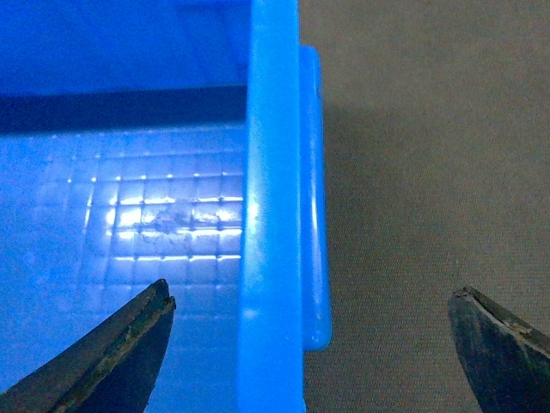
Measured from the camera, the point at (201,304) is 24.1 centimetres away.
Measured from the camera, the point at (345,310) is 24.4 centimetres away.
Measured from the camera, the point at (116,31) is 23.8 centimetres away.
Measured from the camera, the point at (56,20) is 23.1 centimetres away.
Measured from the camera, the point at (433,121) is 29.3 centimetres away.
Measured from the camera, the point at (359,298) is 24.6 centimetres away.
